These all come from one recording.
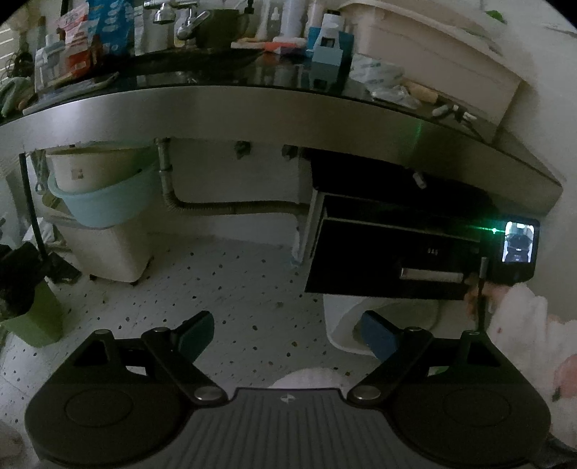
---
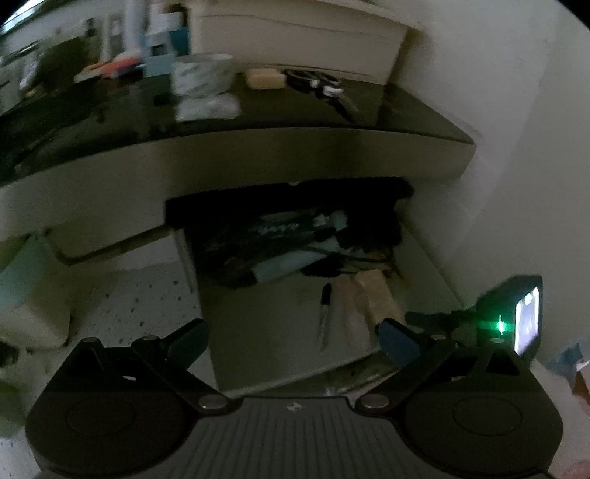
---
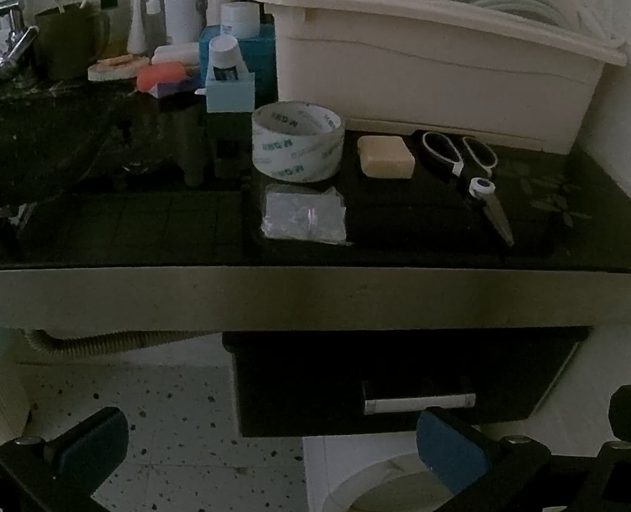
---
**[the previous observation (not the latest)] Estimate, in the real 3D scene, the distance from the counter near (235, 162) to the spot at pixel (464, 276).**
That's roughly 416 mm.

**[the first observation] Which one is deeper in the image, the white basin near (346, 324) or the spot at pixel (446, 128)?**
The white basin near (346, 324) is the farther one.

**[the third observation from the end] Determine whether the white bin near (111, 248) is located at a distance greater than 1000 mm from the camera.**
no

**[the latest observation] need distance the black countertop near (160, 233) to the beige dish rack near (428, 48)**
Straight line: 309 mm.

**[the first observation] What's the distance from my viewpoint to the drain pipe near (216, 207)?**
706 mm or so.

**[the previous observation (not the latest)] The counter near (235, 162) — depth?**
Looks like 247 mm.

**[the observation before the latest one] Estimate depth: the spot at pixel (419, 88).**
Approximately 404 mm.

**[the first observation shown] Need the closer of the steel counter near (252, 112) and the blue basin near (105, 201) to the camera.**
That's the steel counter.

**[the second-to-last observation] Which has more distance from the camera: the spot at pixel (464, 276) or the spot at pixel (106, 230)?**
The spot at pixel (106, 230), by depth.

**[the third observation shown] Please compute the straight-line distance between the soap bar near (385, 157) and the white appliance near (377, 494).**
Estimated: 538 mm.

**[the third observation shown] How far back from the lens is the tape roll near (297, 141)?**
Approximately 380 mm.

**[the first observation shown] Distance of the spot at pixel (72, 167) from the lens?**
Estimated at 441 mm.

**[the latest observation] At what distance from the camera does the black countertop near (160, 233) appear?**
339 mm from the camera.

